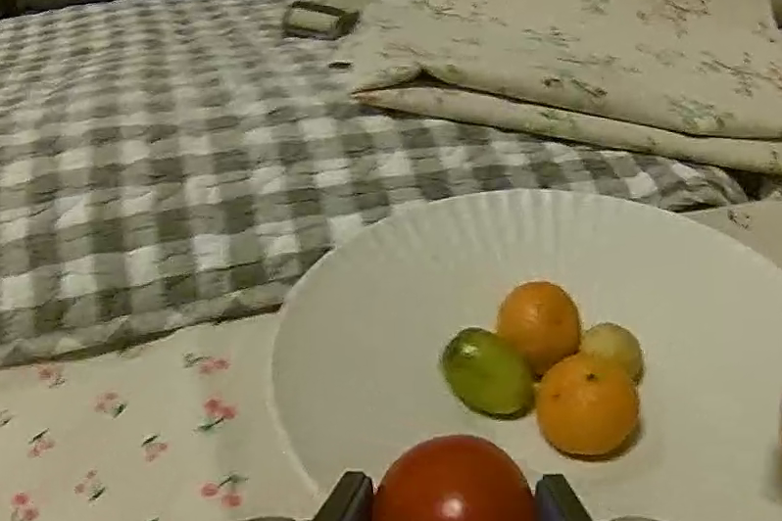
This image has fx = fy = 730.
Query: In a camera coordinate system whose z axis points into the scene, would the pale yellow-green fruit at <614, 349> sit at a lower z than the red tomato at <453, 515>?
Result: no
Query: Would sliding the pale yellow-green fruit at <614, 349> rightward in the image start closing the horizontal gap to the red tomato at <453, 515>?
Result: no
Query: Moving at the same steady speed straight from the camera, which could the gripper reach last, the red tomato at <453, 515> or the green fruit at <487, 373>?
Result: the green fruit
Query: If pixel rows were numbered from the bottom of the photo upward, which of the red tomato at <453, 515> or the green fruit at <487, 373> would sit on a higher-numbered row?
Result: the green fruit
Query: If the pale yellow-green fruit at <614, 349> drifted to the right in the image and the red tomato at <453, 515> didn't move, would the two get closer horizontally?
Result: no
